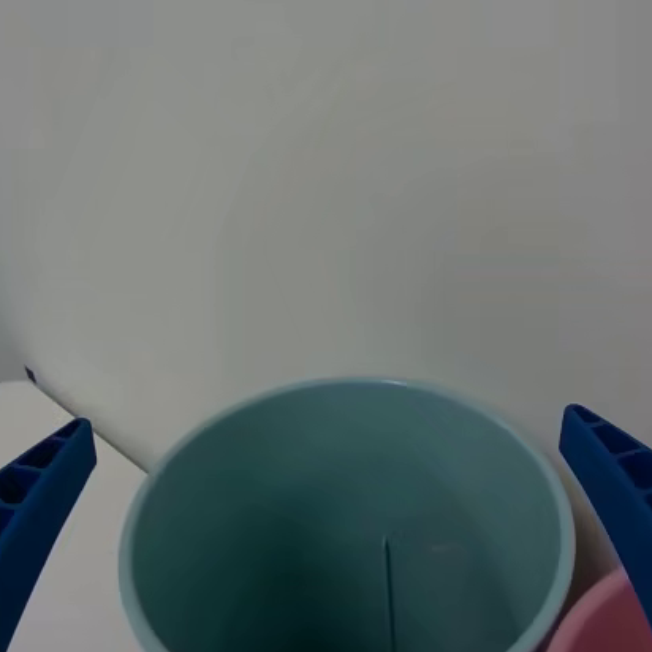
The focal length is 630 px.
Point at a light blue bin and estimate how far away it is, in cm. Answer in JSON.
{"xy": [189, 632], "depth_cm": 27.0}
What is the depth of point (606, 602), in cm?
18.8
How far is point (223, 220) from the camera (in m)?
0.379
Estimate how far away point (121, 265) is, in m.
0.495
